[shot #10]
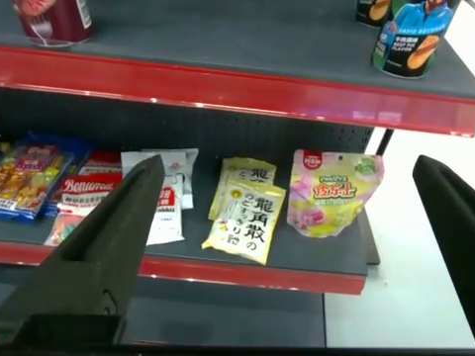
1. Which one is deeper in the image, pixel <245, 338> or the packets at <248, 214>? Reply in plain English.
Checking the packets at <248, 214> against pixel <245, 338>, the farther from the camera turns out to be pixel <245, 338>.
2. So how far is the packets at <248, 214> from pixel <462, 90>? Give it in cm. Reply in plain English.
The segment joining the packets at <248, 214> and pixel <462, 90> has a length of 47.4 centimeters.
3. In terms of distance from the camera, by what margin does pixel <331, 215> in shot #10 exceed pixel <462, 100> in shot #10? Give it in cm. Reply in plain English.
Compared with pixel <462, 100> in shot #10, pixel <331, 215> in shot #10 is farther from the lens by 33.3 centimeters.
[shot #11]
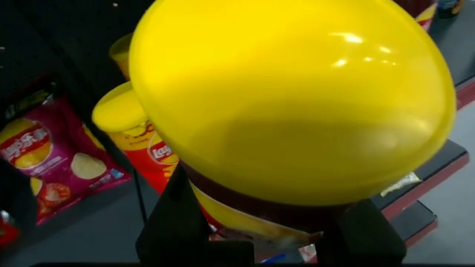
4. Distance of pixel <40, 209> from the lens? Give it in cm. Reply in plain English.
From the lens, pixel <40, 209> is about 41.1 centimeters away.
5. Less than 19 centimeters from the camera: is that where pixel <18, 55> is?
No.
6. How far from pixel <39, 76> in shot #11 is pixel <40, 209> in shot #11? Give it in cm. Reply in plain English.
The vector from pixel <40, 209> in shot #11 to pixel <39, 76> in shot #11 has a length of 22.7 centimeters.
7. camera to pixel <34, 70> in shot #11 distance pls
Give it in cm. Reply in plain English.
In camera coordinates, pixel <34, 70> in shot #11 has a depth of 39.7 centimeters.
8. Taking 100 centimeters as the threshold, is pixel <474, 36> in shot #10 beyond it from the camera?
Yes.
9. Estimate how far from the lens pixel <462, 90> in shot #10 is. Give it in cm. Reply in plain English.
Pixel <462, 90> in shot #10 has a depth from the camera of 32.4 centimeters.
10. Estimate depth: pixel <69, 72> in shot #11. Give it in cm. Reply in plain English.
The z-distance from the camera to pixel <69, 72> in shot #11 is 41.8 centimeters.
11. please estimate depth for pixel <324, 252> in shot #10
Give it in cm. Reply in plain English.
Pixel <324, 252> in shot #10 has a depth from the camera of 67.9 centimeters.
